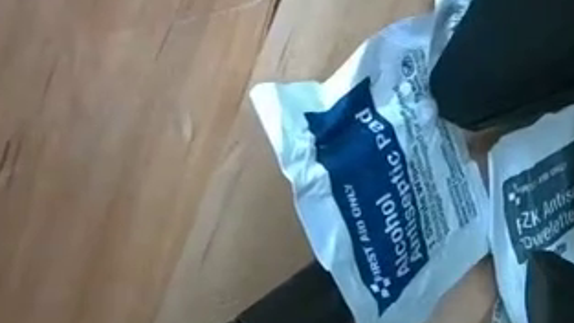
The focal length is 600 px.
Between pixel (541,228) and pixel (257,180), the one that lies farther from the camera is pixel (541,228).
Straight-line distance, pixel (15,153) to pixel (400,290): 6.6 cm.
From the lens, pixel (400,290) is about 10.7 cm away.
Pixel (540,318) and pixel (541,228) sit about 3.7 cm from each other.
Measured from the camera, pixel (540,318) is 9.0 cm away.
The estimated depth of pixel (250,252) from the camera is 9.5 cm.
Pixel (277,322) has a depth from the camera of 7.6 cm.
